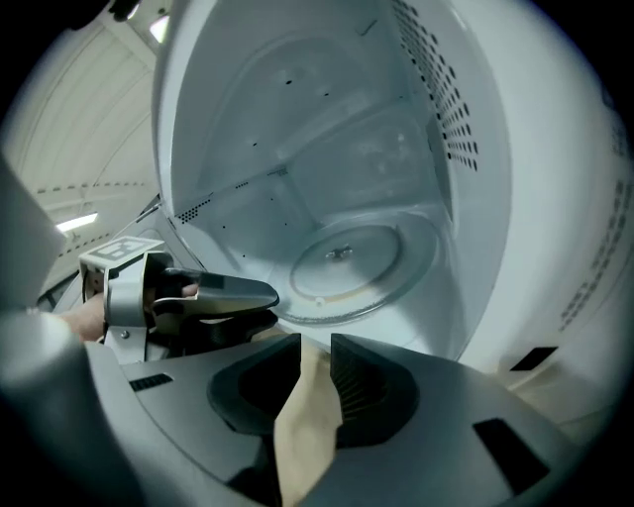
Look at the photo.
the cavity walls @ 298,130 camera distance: 19.2 centimetres
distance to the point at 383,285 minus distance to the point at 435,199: -5.2 centimetres
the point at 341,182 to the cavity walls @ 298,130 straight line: 13.5 centimetres
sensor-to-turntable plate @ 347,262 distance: 20.8 centimetres
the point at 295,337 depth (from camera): 10.1 centimetres
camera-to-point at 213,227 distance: 22.3 centimetres
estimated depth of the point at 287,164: 30.8 centimetres
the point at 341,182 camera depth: 29.0 centimetres
